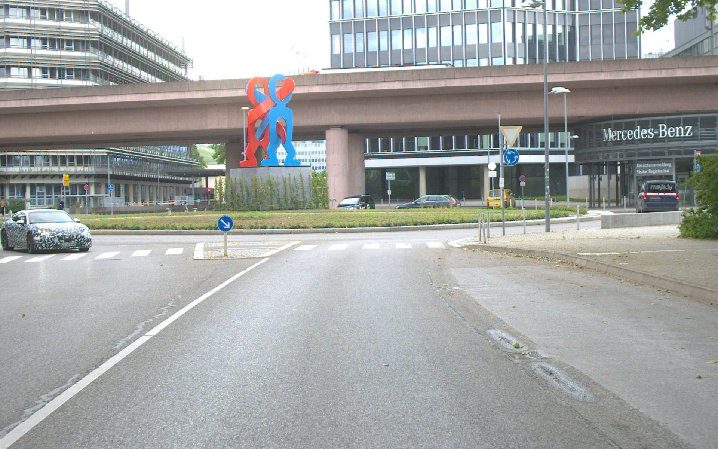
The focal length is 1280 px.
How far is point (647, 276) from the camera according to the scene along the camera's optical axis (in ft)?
72.0

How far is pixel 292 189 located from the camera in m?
68.1

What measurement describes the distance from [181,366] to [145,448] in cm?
387

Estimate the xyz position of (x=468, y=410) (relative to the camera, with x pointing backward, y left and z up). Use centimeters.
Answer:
(-944, -82, -139)

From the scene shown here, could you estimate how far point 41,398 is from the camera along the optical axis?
9875mm

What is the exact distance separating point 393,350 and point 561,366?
186cm

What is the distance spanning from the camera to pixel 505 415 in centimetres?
923

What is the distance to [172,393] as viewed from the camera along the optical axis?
33.5ft

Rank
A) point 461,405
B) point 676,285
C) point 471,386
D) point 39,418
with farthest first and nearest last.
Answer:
1. point 676,285
2. point 471,386
3. point 461,405
4. point 39,418

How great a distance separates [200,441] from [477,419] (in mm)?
2062

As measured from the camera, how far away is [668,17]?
3539 cm

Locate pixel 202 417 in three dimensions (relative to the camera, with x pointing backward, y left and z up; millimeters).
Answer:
(-9015, 1088, -1381)

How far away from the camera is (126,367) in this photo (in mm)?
11768

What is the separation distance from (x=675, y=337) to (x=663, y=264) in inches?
416

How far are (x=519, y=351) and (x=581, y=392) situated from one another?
2.74 m

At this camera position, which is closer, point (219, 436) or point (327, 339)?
point (219, 436)

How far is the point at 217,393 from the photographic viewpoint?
1013cm

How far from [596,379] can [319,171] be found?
5914cm

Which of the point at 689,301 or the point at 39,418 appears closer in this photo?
the point at 39,418

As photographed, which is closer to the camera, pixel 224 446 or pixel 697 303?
pixel 224 446

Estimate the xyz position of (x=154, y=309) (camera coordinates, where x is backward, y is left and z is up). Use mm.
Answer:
(-17827, 2815, -1233)

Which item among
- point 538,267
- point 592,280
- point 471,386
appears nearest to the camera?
point 471,386

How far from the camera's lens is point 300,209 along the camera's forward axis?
66.0m
